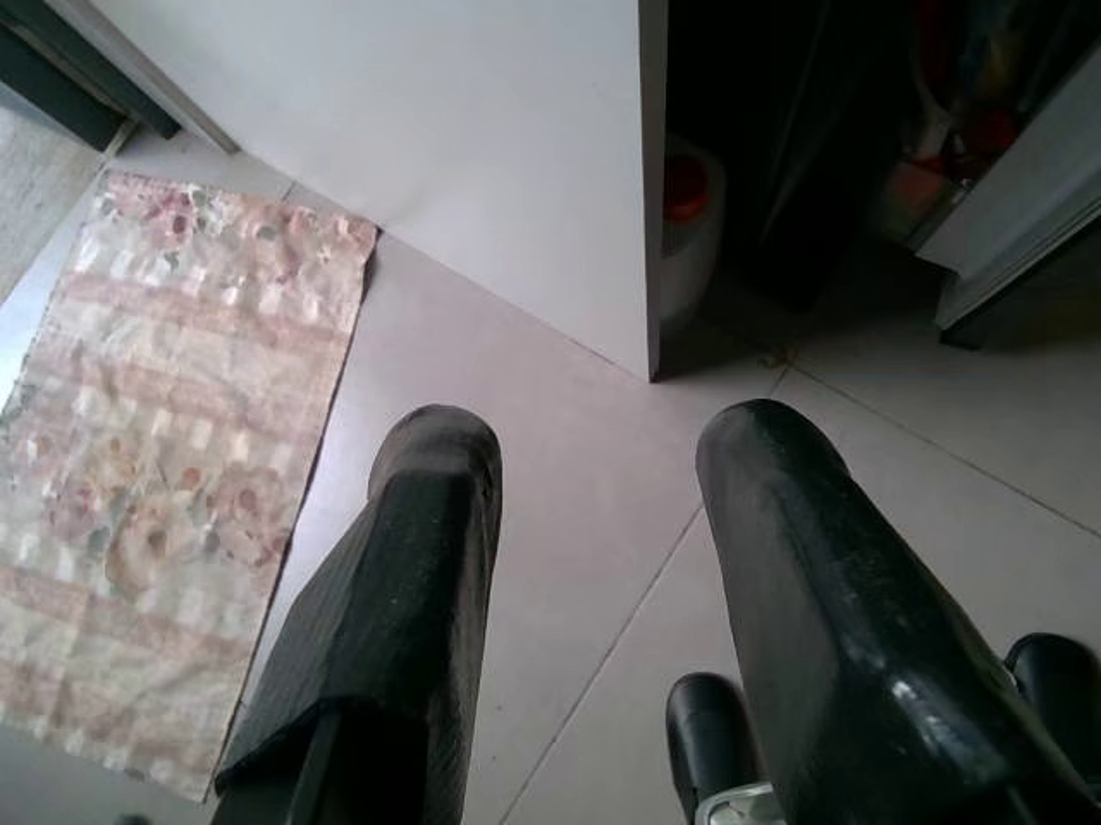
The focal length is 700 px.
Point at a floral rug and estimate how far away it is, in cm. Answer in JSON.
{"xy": [155, 464], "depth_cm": 75.9}
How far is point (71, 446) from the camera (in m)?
0.78
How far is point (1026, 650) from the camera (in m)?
0.59
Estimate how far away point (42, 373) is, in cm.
80.3
